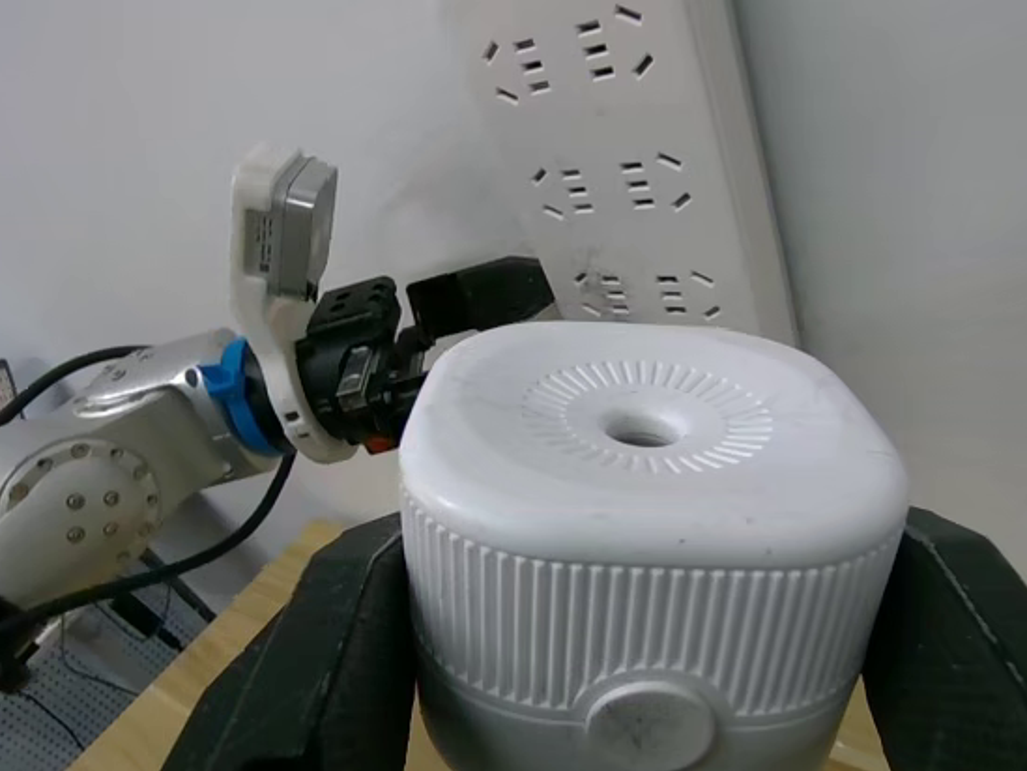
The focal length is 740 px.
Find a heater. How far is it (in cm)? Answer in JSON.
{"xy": [651, 524], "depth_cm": 6.6}
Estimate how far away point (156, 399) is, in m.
0.265
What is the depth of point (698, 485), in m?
0.071
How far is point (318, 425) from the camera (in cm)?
27.1
